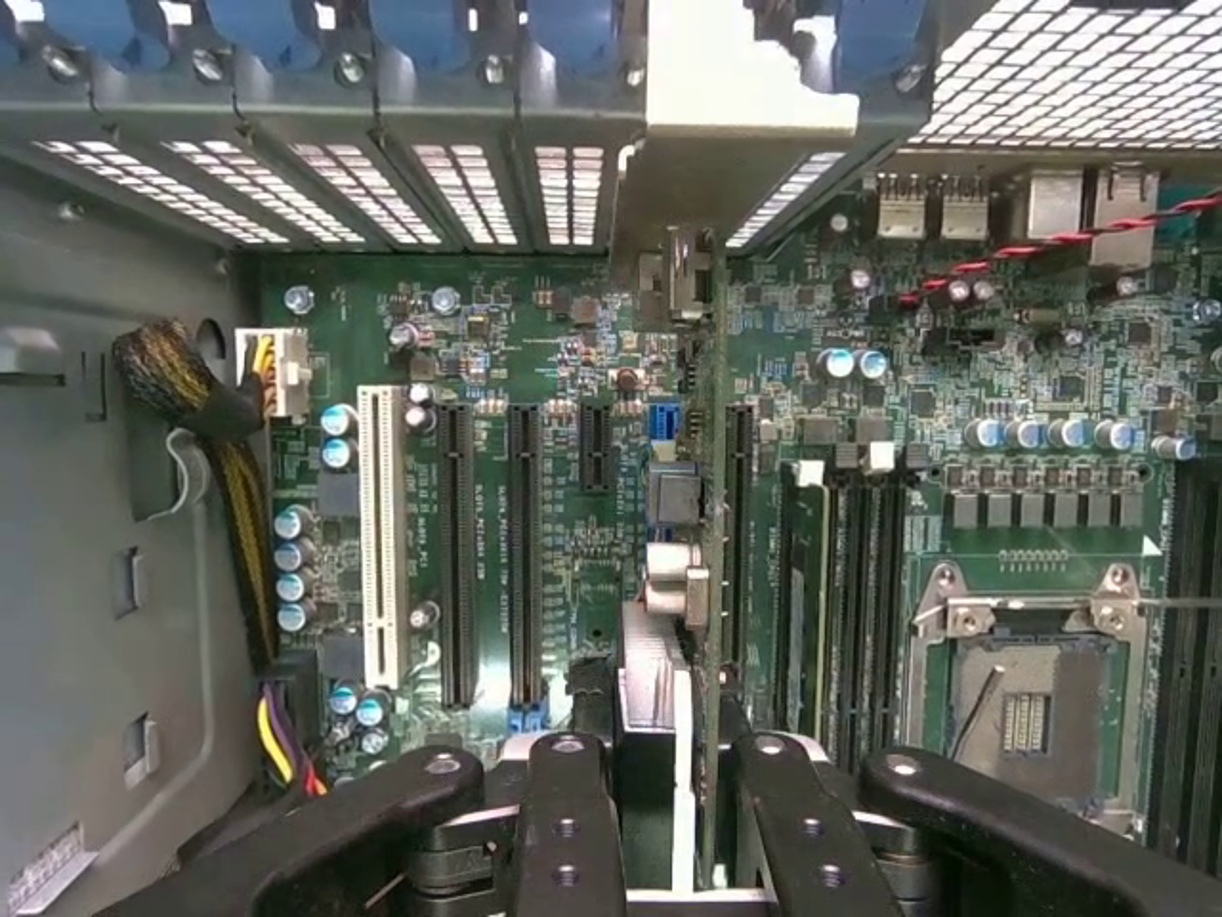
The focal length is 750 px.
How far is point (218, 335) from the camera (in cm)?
20.5
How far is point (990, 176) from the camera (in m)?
0.202
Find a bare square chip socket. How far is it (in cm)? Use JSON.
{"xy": [1022, 709], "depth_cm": 23.6}
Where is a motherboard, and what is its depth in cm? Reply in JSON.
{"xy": [575, 365], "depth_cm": 22.1}
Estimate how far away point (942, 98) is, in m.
0.153
